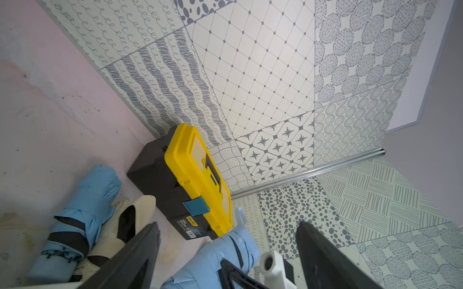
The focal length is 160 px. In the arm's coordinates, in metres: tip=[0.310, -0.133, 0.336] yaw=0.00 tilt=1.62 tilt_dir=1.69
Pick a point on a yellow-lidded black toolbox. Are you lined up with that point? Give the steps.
Yellow-lidded black toolbox: at (174, 173)
Going straight down, the gripper lands: left of the picture
Error right in the picture: about 0.061 m
Error up in the picture: about 0.278 m
Picture right, in the arm's axes = (cos(yaw), sin(yaw)) = (cos(0.00), sin(0.00)) = (1.000, 0.000)
Picture up, in the arm's axes = (-sin(yaw), cos(yaw)) = (0.000, 1.000)
Move = error right * picture right + error up * picture up = 0.061 * (1.000, 0.000) + 0.278 * (0.000, 1.000) = (0.061, 0.278) m
New position = tip + move = (0.310, -0.133) + (0.061, 0.278) = (0.371, 0.145) m
Distance to move = sqrt(0.061^2 + 0.278^2) = 0.285 m
Lined up (within 0.02 m)? 0.285 >= 0.02, so no
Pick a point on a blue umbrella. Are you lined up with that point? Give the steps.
Blue umbrella: at (73, 237)
Going straight down, the gripper lands: left of the picture
Error right in the picture: about 0.029 m
Error up in the picture: about 0.114 m
Picture right, in the arm's axes = (cos(yaw), sin(yaw)) = (cos(0.00), sin(0.00)) = (1.000, 0.000)
Picture up, in the arm's axes = (-sin(yaw), cos(yaw)) = (0.000, 1.000)
Move = error right * picture right + error up * picture up = 0.029 * (1.000, 0.000) + 0.114 * (0.000, 1.000) = (0.029, 0.114) m
New position = tip + move = (0.310, -0.133) + (0.029, 0.114) = (0.339, -0.019) m
Distance to move = sqrt(0.029^2 + 0.114^2) = 0.118 m
Lined up (within 0.02 m)? 0.118 >= 0.02, so no
